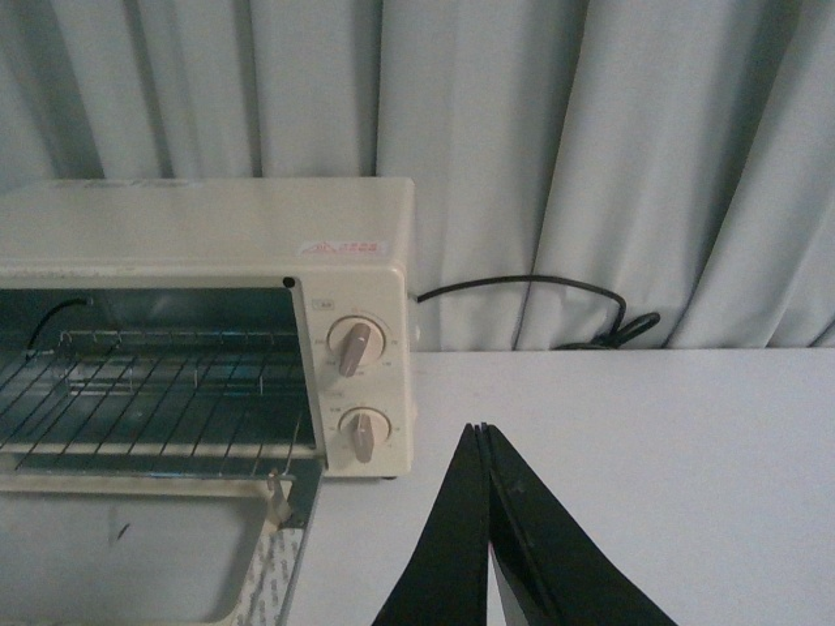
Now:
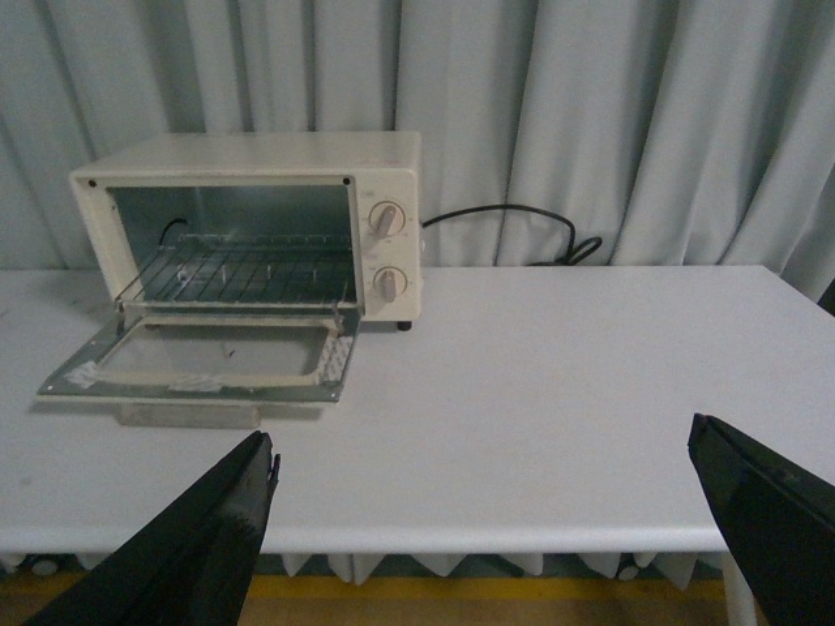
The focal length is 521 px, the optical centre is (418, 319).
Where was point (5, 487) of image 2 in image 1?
out of view
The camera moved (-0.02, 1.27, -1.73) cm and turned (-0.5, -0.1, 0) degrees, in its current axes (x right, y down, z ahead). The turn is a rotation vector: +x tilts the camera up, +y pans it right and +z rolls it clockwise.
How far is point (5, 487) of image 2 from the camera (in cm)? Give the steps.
Same point in image 1: out of view, so can't triangulate
Depth ~ 41.6 cm
